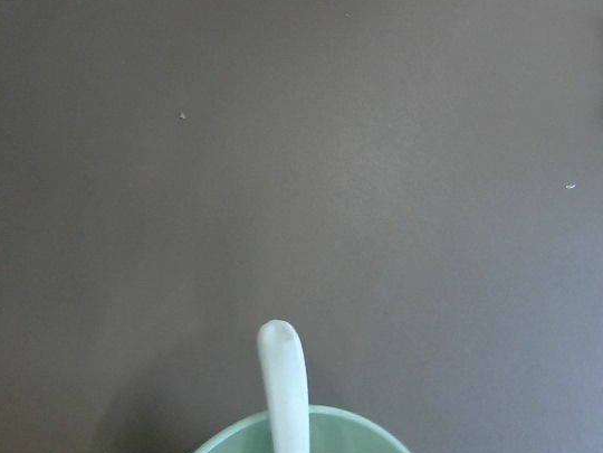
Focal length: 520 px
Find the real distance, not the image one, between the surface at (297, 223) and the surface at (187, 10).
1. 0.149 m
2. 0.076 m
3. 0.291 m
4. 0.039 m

1

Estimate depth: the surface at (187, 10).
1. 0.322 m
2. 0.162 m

1

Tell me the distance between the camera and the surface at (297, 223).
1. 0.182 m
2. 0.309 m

2

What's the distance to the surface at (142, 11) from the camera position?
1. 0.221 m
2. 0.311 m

2

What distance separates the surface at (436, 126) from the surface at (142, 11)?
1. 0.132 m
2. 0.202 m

2

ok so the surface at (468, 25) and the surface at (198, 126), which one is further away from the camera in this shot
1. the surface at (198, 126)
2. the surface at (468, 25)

2

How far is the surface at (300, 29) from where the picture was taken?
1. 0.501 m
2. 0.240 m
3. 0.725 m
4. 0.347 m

4

